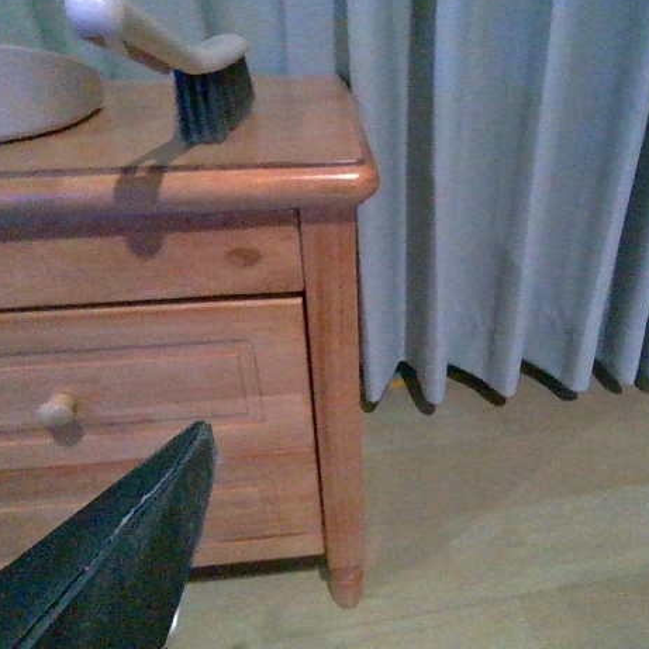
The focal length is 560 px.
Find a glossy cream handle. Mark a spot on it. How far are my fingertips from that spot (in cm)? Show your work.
Where the fingertips would meet: pixel (436, 444), depth: about 10.0 cm
Glossy cream handle: pixel (57, 413), depth: about 37.2 cm
Ahead = object depth - fingertip depth = 37.2 - 10.0 = 27.2 cm
Right of the fingertips: about -23.2 cm
Down from the fingertips: about 4.1 cm
Straight-line distance = sqrt(ahead^2 + right^2 + down^2) = sqrt(27.2^2 + (-23.2)^2 + 4.1^2) = 36.0 cm
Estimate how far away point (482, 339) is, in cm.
88.0
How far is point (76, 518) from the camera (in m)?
0.07
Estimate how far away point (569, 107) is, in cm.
67.3
